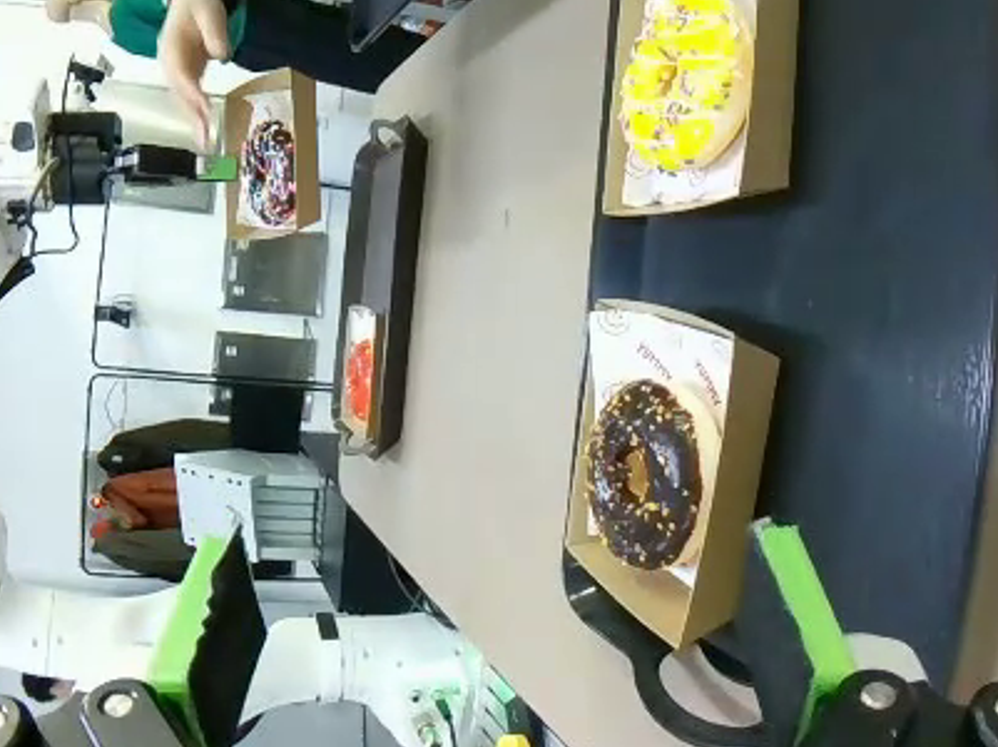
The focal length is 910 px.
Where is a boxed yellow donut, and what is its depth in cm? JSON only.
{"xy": [705, 36], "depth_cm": 40.7}
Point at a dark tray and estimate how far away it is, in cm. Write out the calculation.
Pixel: (379, 285)
Opposite edges: (362, 453), (393, 124)
Size in the image = sqrt((393 - 362)^2 + (453 - 124)^2) = 330 px
Real size ≈ 41.1 cm
Distance = focal length * real size / size in the image = 910 * 41.1 / 330 = 113.3 cm
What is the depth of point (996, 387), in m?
0.265
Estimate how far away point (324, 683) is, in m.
1.054
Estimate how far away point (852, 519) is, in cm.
33.1
